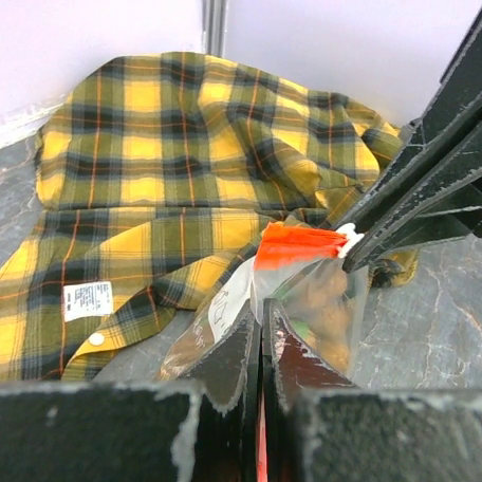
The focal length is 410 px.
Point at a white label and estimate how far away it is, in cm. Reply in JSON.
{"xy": [85, 300], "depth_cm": 42.9}
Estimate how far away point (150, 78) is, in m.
0.673
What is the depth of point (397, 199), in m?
0.188
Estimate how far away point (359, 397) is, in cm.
3.3
